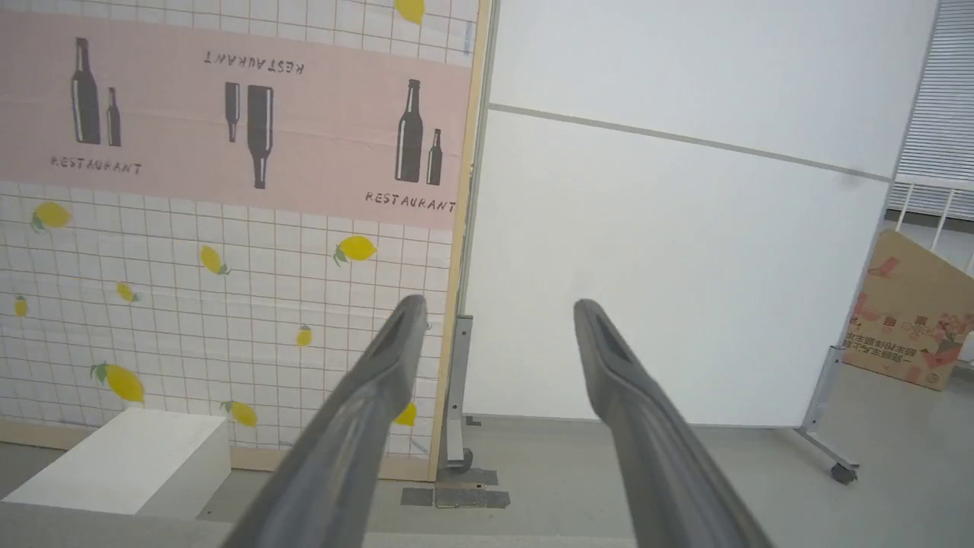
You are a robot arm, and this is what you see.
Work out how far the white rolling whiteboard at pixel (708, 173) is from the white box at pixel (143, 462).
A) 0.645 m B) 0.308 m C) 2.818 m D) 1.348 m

D

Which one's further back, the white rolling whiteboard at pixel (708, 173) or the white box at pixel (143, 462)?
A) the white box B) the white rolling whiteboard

B

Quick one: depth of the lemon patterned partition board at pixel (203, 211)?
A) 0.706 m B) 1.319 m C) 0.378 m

A

